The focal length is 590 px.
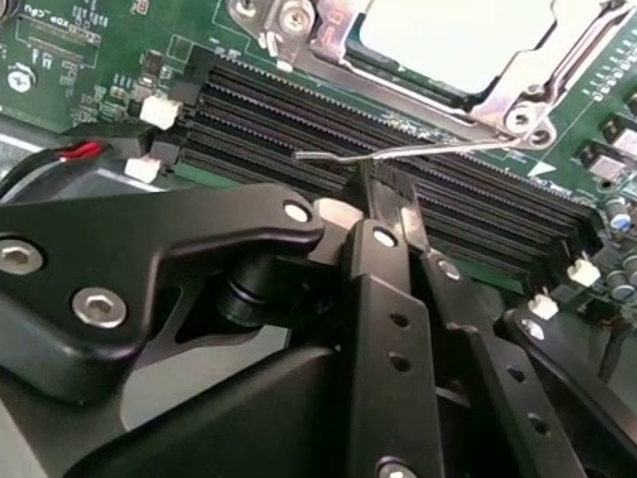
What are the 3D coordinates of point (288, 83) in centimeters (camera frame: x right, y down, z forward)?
(-0.8, -4.4, 16.8)

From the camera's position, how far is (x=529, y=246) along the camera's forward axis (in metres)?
0.206

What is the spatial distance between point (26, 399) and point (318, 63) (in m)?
0.118

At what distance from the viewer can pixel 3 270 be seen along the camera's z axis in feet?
0.232

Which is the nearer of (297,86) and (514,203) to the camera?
(297,86)

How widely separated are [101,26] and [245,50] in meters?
0.039

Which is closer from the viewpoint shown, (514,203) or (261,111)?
(261,111)

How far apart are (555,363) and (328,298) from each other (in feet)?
0.143

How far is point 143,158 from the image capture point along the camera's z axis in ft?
0.551

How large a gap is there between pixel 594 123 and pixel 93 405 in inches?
6.29

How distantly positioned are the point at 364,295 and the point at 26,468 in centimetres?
5.2

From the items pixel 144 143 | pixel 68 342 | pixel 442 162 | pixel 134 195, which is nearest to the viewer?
pixel 68 342

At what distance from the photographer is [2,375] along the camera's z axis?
7.0 cm

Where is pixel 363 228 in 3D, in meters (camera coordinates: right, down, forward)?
(0.009, -0.002, 0.120)

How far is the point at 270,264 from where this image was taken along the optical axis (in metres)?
0.107

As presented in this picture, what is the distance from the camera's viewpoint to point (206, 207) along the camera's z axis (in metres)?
0.101

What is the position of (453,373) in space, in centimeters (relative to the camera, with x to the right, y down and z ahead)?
(2.3, 2.3, 9.9)

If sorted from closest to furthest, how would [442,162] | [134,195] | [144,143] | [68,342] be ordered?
[68,342] < [134,195] < [144,143] < [442,162]

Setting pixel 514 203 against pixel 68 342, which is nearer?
pixel 68 342

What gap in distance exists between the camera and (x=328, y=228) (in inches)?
4.88

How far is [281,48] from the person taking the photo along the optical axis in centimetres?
15.7

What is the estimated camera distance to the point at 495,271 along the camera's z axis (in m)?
0.216
